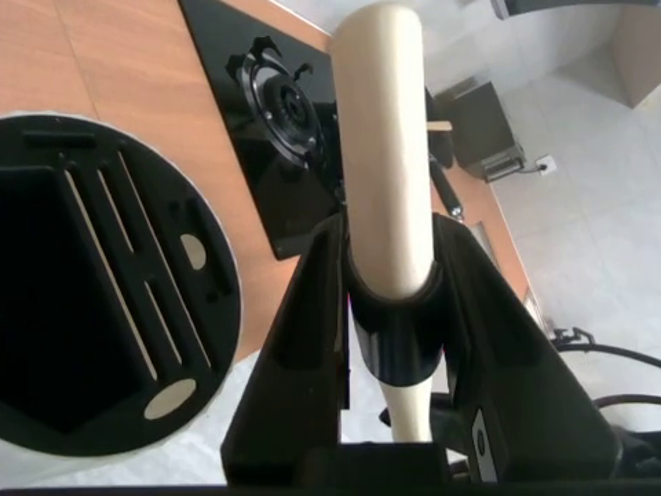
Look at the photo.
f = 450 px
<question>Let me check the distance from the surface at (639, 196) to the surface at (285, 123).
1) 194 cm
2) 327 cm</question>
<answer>1</answer>
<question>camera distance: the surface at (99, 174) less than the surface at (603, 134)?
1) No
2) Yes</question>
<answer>2</answer>
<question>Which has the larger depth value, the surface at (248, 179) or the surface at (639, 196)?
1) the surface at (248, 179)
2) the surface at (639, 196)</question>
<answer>2</answer>
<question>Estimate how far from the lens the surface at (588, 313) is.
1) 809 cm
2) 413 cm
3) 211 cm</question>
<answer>3</answer>
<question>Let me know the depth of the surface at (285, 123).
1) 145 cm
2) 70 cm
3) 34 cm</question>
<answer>2</answer>
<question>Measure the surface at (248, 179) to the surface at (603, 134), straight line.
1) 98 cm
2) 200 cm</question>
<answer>2</answer>
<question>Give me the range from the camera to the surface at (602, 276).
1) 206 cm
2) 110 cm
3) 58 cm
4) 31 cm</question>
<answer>1</answer>
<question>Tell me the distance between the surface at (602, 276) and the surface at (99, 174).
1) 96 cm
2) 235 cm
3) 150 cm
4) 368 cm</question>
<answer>2</answer>
